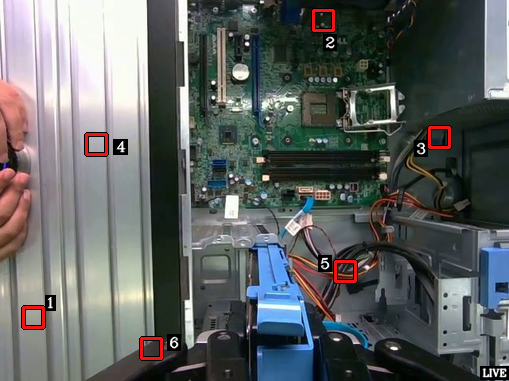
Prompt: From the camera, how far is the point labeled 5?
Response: around 34.5 cm

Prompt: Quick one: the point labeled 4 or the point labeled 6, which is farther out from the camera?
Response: the point labeled 4

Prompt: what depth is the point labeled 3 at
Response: around 40.3 cm

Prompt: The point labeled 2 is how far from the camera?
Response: around 37.9 cm

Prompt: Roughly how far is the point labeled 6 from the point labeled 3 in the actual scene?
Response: around 42.4 cm

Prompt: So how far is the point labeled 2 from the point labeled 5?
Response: around 30.0 cm

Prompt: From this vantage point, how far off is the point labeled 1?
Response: around 38.0 cm

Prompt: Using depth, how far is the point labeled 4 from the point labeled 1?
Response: around 22.6 cm

